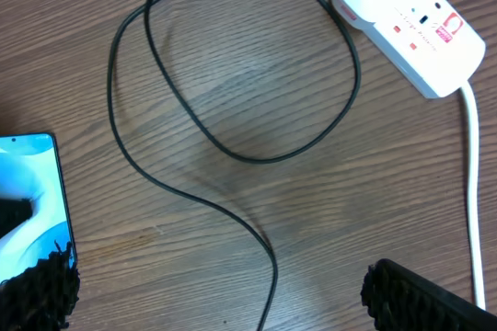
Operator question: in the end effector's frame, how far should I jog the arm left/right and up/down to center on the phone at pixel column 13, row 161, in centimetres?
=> 23.7 to the left, 6.1 down
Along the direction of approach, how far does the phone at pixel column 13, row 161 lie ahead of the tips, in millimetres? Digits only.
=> 223
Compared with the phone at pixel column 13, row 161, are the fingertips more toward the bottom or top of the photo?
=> bottom
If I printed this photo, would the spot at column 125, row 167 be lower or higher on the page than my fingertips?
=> higher
